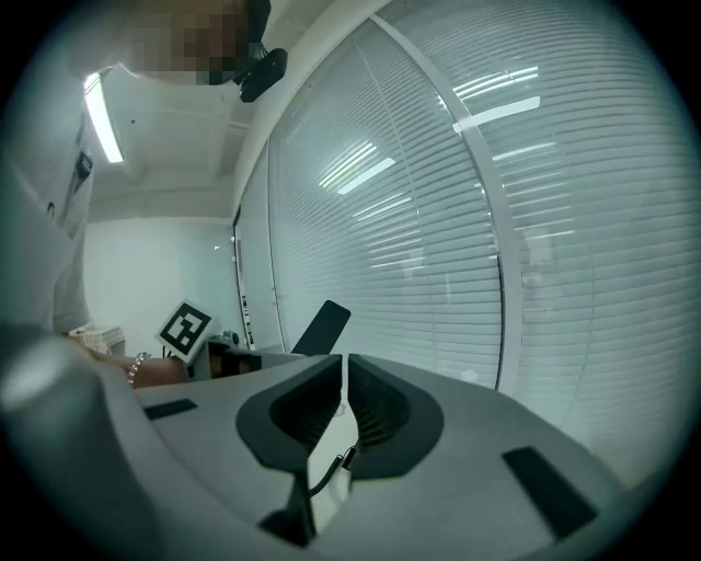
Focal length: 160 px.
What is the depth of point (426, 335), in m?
0.37
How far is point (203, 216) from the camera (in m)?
2.02
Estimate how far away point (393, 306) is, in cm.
43.0
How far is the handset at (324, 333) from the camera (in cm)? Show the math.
Actual size ≈ 4.5 cm
Opposite edges: (310, 324), (336, 341)
Apparent size = √((336 − 310)² + (341 − 324)²) = 31 px
Distance from the camera = focal length × actual size ÷ apparent size = 160 × 4.5 ÷ 31 = 23.2 cm
